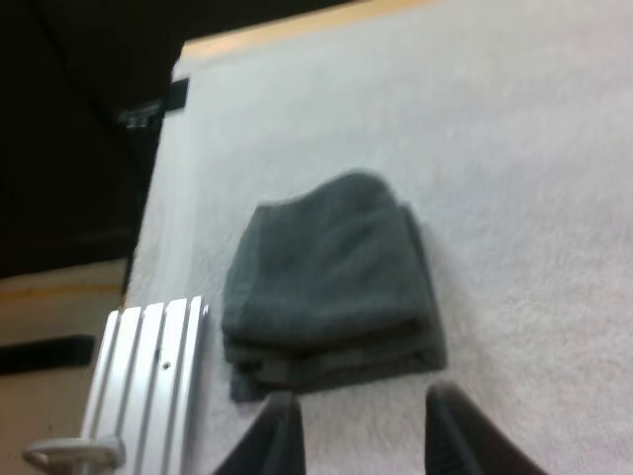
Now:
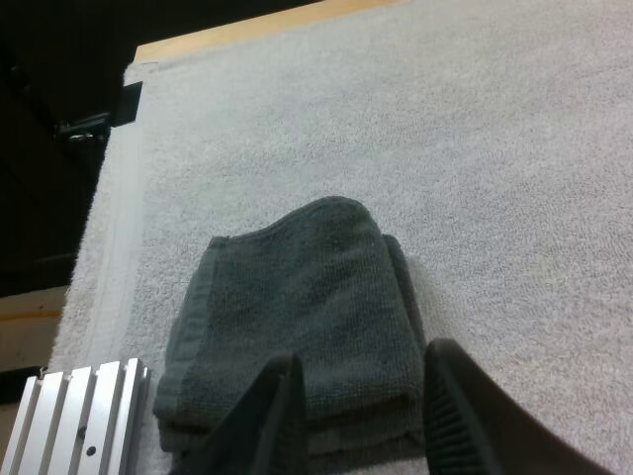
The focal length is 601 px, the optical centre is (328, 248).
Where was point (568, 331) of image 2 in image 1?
[551, 278]
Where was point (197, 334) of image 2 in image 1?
[250, 275]
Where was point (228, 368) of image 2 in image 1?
[277, 299]
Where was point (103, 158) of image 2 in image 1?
[158, 141]
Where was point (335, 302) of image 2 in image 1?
[361, 250]
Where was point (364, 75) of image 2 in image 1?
[386, 70]
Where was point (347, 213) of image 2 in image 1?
[369, 185]
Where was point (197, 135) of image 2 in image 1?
[240, 121]
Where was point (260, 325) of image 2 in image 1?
[301, 268]
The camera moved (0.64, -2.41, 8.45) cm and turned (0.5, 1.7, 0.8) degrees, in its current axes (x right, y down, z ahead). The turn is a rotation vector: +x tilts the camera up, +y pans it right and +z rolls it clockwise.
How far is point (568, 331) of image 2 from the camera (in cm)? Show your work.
Match in image 1: (551, 278)
Lens distortion: small
Without the rotation = (551, 278) rotated by (-0.5, -1.7, -0.8) degrees = (531, 280)
Disparity in y = 280 - 331 = -51 px
Pixels from centre = 280 - 248 = 32 px
Depth = (focal length · move down - pixels from centre · move ahead) / disparity = (601 · (-2.41) - 32 · 8.45) / (-51) = (-1448.41 - 270.4) / (-51) = -1718.81 / (-51) = 33.7 cm
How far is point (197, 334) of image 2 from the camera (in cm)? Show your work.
Match in image 1: (250, 275)
Lens distortion: small
Without the rotation = (250, 275) rotated by (-0.5, -1.7, -0.8) degrees = (232, 282)
Disparity in y = 282 - 334 = -52 px
Pixels from centre = 282 - 248 = 34 px
Depth = (focal length · move down - pixels from centre · move ahead) / disparity = (601 · (-2.41) - 34 · 8.45) / (-52) = (-1448.41 - 287.3) / (-52) = -1735.71 / (-52) = 33.4 cm
